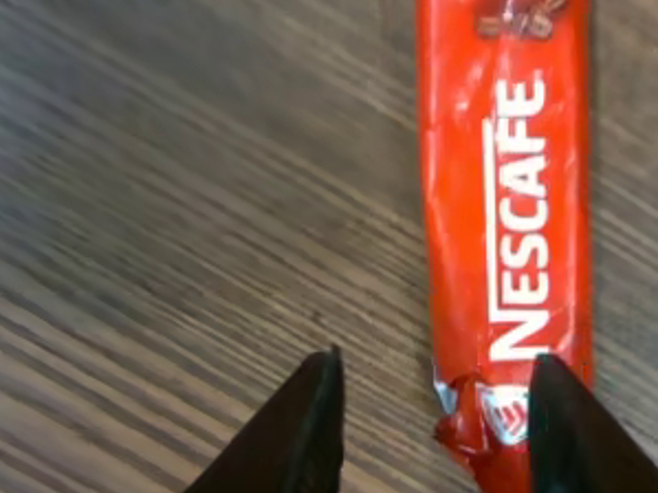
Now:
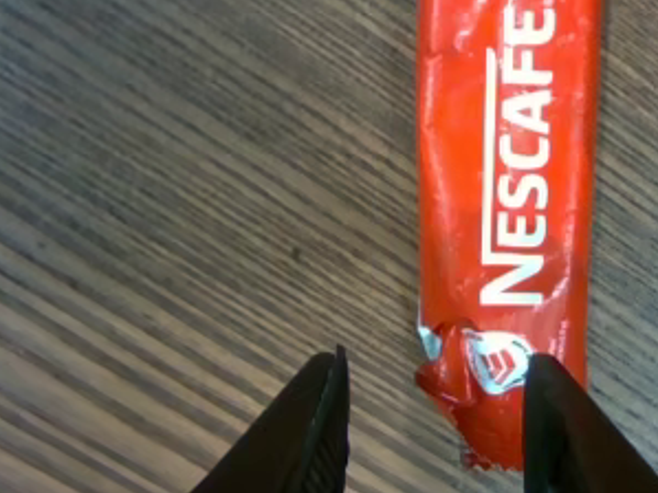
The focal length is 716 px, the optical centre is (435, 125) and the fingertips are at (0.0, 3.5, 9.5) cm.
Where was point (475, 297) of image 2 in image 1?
[485, 353]
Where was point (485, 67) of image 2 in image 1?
[482, 136]
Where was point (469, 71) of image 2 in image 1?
[468, 141]
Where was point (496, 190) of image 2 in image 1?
[499, 251]
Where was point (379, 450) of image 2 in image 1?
out of view
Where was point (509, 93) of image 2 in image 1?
[506, 160]
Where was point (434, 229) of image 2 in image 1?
[444, 289]
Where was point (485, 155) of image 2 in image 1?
[486, 218]
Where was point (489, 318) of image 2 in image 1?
[499, 372]
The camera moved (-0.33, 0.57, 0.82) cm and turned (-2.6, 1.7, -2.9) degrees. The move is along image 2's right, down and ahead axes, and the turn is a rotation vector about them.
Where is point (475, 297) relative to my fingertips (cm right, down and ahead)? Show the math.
Same point in image 1: (485, 353)
Lens distortion: small
Without the rotation = (485, 353) rotated by (2.6, -1.7, 2.9) degrees = (453, 319)
Parallax in x = 453 − 475 = -22 px
Pixels from centre = 453 − 435 = 18 px
Depth = (focal length × move right − pixels from centre × move ahead) ÷ parallax = (716 × (-0.33) − 18 × 0.82) ÷ (-22) = (-236.28 − 14.76) ÷ (-22) = -251.04 ÷ (-22) = 11.4 cm
Right of the camera = (x − centre x) × depth ÷ focal length = (475 − 435) × 11.4 ÷ 716 = 0.6 cm
Down from the camera = (y − centre y) × depth ÷ focal length = (297 − 125) × 11.4 ÷ 716 = 2.7 cm
Offset = (right, down, depth) − fingertips = (0.6, 2.7, 11.4) − (0.0, 3.5, 9.5) = (0.6, -0.8, 1.9) cm
Between the fingers? no
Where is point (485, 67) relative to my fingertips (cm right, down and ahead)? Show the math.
Same point in image 1: (482, 136)
Lens distortion: small
Without the rotation = (482, 136) rotated by (2.6, -1.7, 2.9) degrees = (461, 105)
Parallax in y = 105 − 67 = 38 px
Pixels from centre = 105 − 125 = -20 px
Depth = (focal length × move down − pixels from centre × move ahead) ÷ parallax = (716 × 0.57 − (-20) × 0.82) ÷ 38 = (408.12 − (-16.4)) ÷ 38 = 424.52 ÷ 38 = 11.2 cm
Right of the camera = (x − centre x) × depth ÷ focal length = (485 − 435) × 11.2 ÷ 716 = 0.8 cm
Down from the camera = (y − centre y) × depth ÷ focal length = (67 − 125) × 11.2 ÷ 716 = -0.9 cm
Offset = (right, down, depth) − fingertips = (0.8, -0.9, 11.2) − (0.0, 3.5, 9.5) = (0.8, -4.4, 1.7) cm
Between the fingers? no
